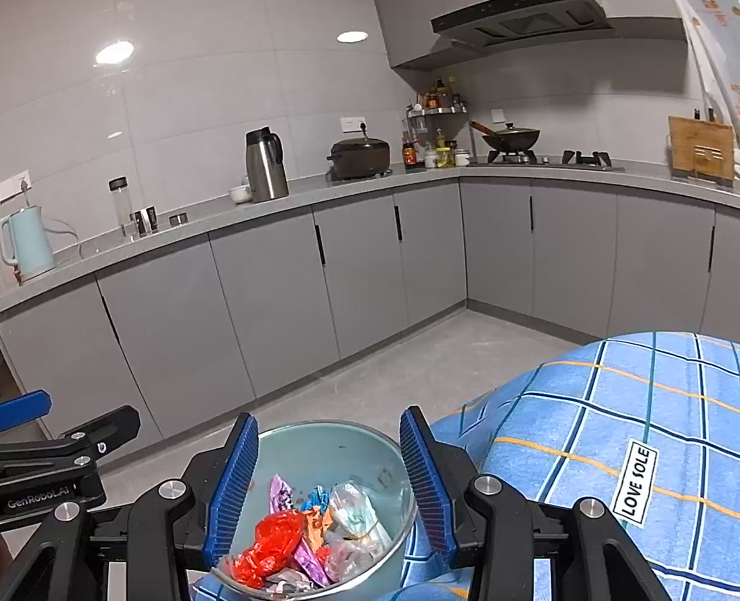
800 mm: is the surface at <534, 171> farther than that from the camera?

yes

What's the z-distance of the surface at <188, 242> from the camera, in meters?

approximately 1.061 m

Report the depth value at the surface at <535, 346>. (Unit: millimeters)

approximately 1592 mm

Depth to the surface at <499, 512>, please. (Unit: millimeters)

approximately 71 mm

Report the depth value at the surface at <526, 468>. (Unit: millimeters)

approximately 278 mm

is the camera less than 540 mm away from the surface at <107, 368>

no

